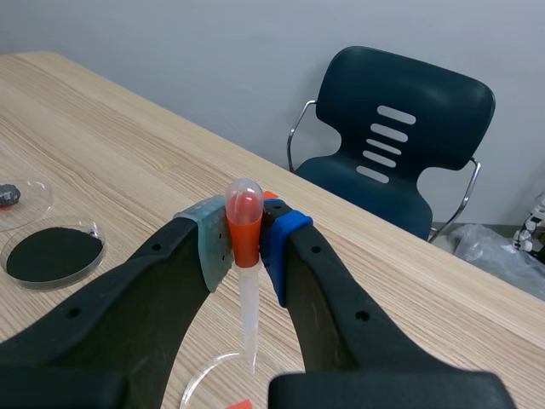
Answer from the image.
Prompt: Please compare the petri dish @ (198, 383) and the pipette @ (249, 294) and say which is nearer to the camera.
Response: Comparing the petri dish @ (198, 383) and the pipette @ (249, 294), the smaller distance from the camera belongs to the pipette.

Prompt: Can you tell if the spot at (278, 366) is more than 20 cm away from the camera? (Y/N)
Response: Y

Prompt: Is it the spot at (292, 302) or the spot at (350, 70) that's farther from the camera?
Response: Of the two, the spot at (292, 302) and the spot at (350, 70), the farther is the spot at (350, 70).

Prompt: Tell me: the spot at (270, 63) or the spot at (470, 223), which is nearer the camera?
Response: Of the spot at (270, 63) and the spot at (470, 223), the shallower in depth is the spot at (270, 63).

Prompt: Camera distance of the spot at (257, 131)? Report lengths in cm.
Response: As far as I can tell, the spot at (257, 131) is 113.0 cm from the camera.

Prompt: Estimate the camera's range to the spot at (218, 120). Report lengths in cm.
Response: The distance from the camera to the spot at (218, 120) comes out to 109.7 cm.

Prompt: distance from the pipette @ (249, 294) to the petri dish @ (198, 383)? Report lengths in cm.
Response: The distance from the pipette @ (249, 294) to the petri dish @ (198, 383) is 17.9 cm.

